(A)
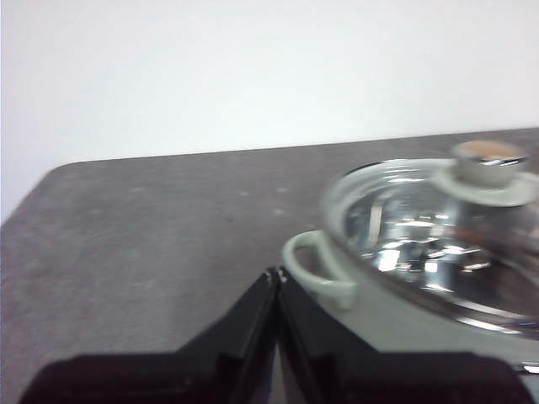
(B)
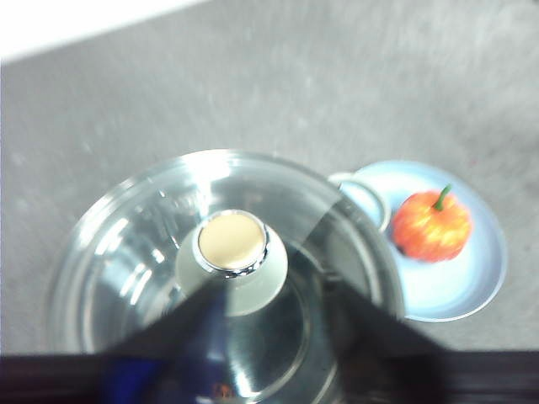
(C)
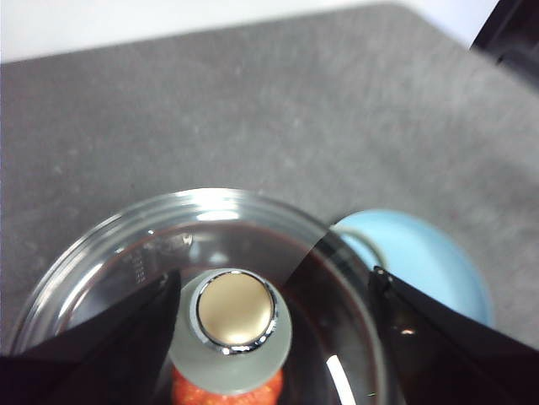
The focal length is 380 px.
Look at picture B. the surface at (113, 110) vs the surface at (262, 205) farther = The surface at (113, 110)
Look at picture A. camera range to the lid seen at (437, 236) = 373 mm
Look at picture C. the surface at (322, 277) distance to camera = 293 mm
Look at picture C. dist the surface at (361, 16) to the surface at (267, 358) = 834 mm
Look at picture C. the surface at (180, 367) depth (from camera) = 196 mm
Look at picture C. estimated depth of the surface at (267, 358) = 202 mm
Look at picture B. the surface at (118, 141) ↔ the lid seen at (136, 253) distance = 249 mm
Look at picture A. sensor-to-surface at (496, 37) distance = 757 mm
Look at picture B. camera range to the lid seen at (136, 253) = 299 mm
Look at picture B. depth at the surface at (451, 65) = 623 mm
